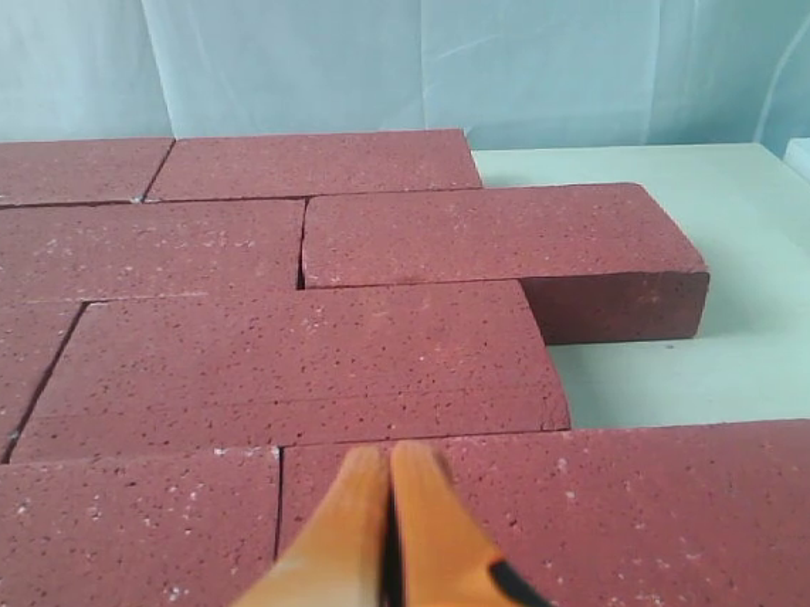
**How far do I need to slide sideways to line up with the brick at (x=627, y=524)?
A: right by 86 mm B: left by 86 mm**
A

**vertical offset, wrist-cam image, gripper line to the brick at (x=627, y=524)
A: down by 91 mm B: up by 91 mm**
A

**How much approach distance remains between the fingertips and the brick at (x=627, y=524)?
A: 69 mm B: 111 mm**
B

